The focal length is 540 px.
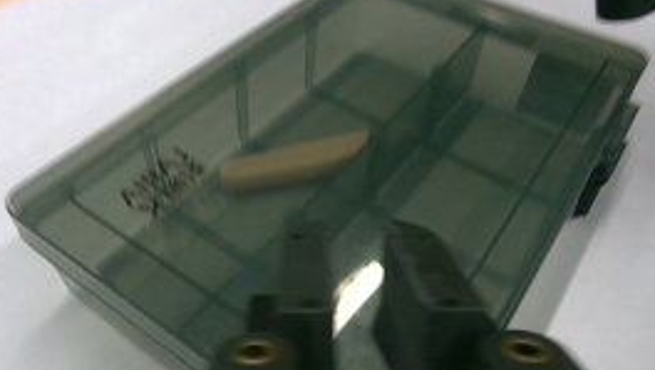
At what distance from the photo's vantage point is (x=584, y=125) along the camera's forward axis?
9.60 inches

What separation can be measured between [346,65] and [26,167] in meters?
0.158

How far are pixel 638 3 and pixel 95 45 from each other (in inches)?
9.78

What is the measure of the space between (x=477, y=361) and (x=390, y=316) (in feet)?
0.083

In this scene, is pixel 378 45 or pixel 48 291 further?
pixel 378 45

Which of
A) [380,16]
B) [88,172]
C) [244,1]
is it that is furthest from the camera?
[244,1]

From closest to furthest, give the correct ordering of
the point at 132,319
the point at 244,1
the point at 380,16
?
the point at 132,319, the point at 380,16, the point at 244,1

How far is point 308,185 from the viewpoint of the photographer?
224 millimetres

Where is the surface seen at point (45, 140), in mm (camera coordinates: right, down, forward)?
(-124, -20, 235)

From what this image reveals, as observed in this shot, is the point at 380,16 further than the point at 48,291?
Yes

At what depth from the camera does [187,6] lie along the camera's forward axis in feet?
1.059

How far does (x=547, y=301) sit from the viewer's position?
193 millimetres

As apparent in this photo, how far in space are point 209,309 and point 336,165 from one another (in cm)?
7.9

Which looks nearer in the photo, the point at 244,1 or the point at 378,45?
the point at 378,45

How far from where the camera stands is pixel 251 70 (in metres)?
0.224

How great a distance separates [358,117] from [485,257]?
91mm

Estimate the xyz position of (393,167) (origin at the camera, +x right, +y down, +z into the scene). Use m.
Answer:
(0.027, -0.007, 0.221)

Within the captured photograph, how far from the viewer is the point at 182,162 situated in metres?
0.210

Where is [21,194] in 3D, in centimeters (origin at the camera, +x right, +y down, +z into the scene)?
(-9.0, 0.3, 15.5)

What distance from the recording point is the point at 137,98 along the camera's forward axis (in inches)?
10.24

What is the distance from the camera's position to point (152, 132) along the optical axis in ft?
0.620

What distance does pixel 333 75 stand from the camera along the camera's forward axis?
0.276 meters

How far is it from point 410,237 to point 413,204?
11.4 centimetres
